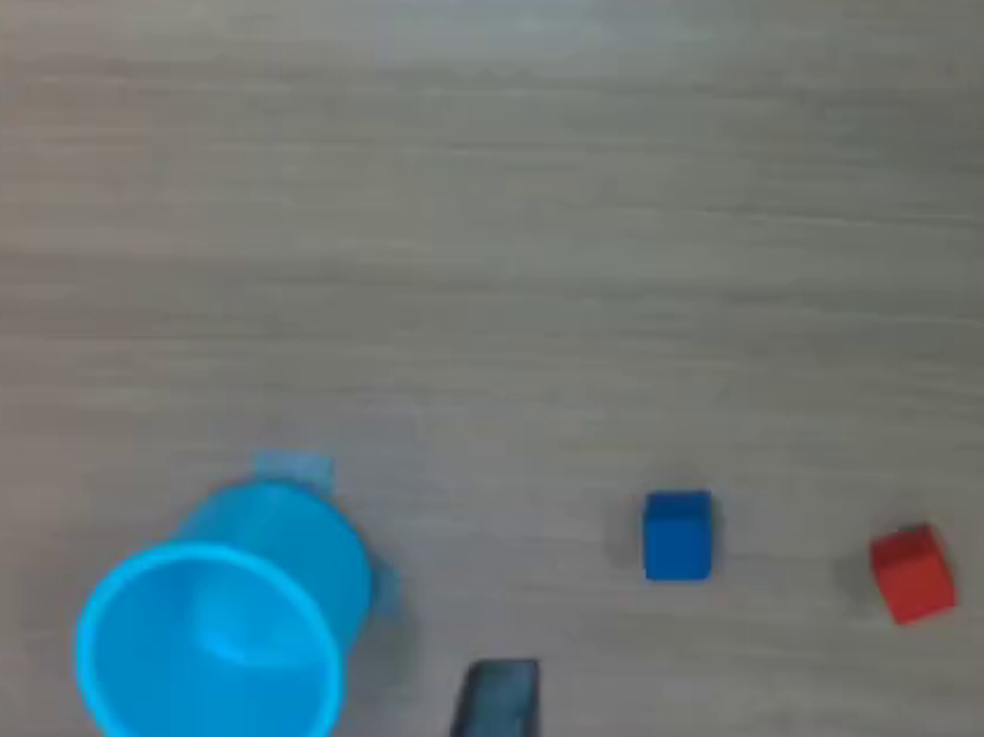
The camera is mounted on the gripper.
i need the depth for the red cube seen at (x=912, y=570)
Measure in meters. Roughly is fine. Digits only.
0.55
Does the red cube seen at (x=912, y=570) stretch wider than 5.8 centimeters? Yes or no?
no
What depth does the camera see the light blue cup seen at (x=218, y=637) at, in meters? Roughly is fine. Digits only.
0.60
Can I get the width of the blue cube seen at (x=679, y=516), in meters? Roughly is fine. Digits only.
0.03
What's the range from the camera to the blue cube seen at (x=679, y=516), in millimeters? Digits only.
555
